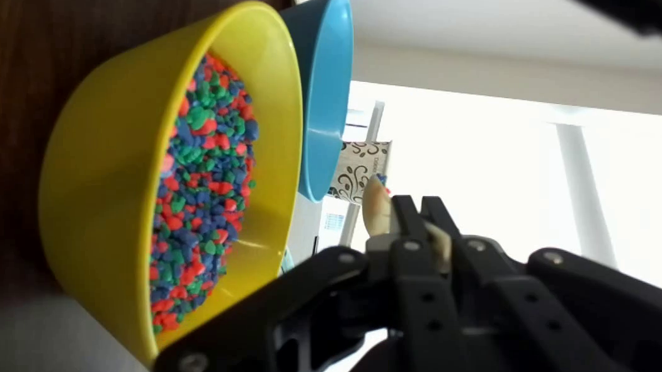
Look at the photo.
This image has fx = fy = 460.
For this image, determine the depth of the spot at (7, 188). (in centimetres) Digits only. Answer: 16.2
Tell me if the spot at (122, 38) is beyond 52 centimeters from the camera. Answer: No
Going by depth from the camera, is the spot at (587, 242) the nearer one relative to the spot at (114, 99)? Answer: No
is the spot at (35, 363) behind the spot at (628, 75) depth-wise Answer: No
